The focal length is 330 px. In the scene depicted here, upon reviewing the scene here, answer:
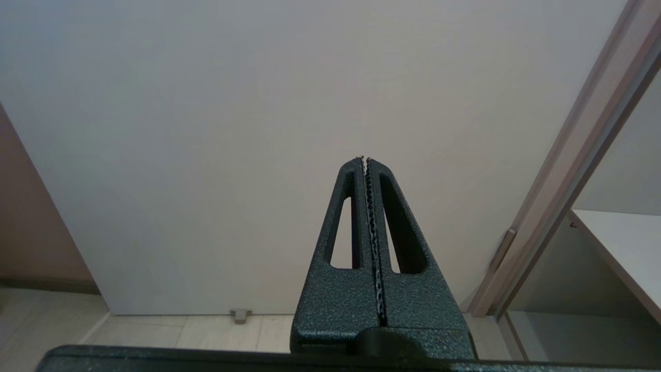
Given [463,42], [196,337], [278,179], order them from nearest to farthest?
[463,42] < [278,179] < [196,337]

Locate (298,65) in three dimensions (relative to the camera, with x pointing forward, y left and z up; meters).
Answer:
(0.490, 0.049, 0.179)

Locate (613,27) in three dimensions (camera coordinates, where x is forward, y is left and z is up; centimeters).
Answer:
(46.1, -39.5, 22.4)

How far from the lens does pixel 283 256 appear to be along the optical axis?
28.82 inches

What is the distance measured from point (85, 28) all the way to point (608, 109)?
78.6cm

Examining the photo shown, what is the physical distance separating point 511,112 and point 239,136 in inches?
17.67

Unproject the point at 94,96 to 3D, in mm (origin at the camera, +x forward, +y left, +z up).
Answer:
(516, 371, 141)

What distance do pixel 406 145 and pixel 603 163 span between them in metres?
0.340

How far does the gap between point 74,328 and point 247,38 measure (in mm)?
846

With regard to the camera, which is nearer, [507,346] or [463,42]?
[463,42]

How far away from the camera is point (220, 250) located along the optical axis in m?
0.718

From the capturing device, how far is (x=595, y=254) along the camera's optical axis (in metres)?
0.694

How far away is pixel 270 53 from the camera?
480 mm

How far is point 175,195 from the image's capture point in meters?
0.631

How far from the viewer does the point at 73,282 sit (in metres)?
0.894

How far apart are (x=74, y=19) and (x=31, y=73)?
0.399 feet

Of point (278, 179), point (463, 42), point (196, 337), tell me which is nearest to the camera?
point (463, 42)

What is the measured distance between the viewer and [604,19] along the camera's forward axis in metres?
0.457

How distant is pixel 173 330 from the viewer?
83.3 cm

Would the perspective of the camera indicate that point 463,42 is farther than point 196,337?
No

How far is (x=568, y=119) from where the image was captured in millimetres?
547

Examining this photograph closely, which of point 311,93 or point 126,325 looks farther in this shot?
point 126,325

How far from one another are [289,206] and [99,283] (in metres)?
0.531
